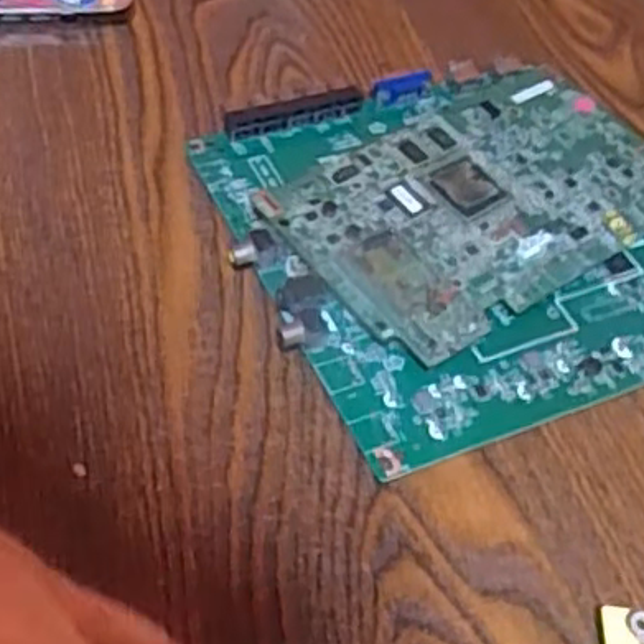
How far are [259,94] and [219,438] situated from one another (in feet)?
0.569

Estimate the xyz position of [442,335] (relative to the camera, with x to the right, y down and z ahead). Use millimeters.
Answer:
(44, 5, 353)

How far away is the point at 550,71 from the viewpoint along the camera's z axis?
0.451 m

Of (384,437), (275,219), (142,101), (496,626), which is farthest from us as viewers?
(142,101)

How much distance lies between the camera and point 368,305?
35.8cm

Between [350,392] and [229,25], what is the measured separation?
0.705 feet

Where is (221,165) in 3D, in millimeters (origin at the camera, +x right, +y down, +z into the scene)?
(-43, -67, 409)

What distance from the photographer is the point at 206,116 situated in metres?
0.423

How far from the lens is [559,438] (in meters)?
0.347

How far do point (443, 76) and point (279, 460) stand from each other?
0.212 metres

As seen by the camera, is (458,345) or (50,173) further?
(50,173)

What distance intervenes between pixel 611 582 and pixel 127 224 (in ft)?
0.749

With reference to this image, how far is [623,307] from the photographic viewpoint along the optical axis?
0.385 m

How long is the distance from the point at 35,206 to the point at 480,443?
7.98 inches

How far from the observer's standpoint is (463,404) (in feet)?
1.140

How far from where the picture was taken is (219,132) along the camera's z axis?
41.7 cm

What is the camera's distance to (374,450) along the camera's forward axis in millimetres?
333

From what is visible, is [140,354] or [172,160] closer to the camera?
[140,354]

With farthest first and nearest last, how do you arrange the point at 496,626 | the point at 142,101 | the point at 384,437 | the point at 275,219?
the point at 142,101 → the point at 275,219 → the point at 384,437 → the point at 496,626

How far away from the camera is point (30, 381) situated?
0.339 m

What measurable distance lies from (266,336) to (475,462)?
9.0 cm

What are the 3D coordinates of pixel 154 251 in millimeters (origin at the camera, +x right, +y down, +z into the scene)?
(-68, -29, 382)
